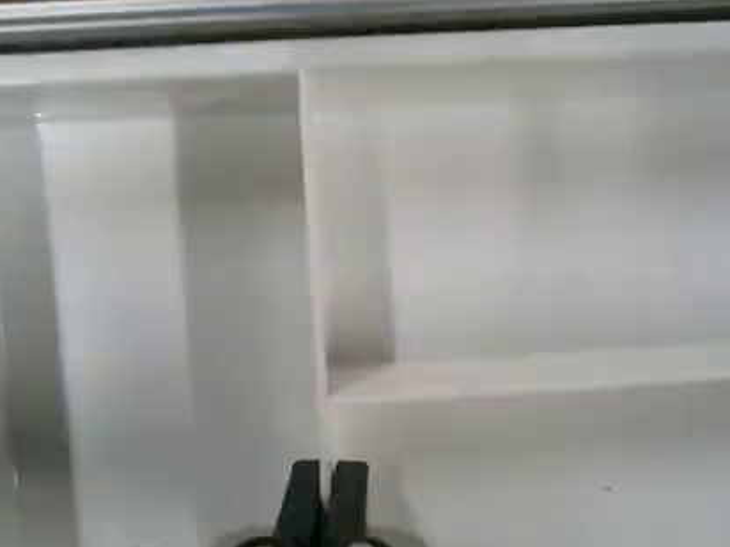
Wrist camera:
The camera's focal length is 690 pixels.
depth of the spot at (34, 413)
A) 29.1 cm
B) 16.5 cm
-> B) 16.5 cm
Along the viewing direction, how far away is the white partition at (544, 372)?
A) 25.5 cm
B) 16.3 cm
C) 10.5 cm
-> B) 16.3 cm
I'd like the distance from the camera to the spot at (658, 287).
A) 4.6 cm
B) 8.8 cm
C) 32.7 cm
D) 17.0 cm
-> D) 17.0 cm
Find the real distance, not the image one, between the white partition at (544, 372) and the spot at (406, 372).
A) 1.5 cm
B) 3.3 cm
C) 7.0 cm
D) 15.1 cm
-> B) 3.3 cm
Can you measure the spot at (658, 287) to the spot at (13, 177)?
A) 15.7 cm
B) 29.4 cm
-> A) 15.7 cm
Order the spot at (287, 9) and the spot at (13, 177) by distance to the camera: which is closest?
A) the spot at (287, 9)
B) the spot at (13, 177)
-> A) the spot at (287, 9)
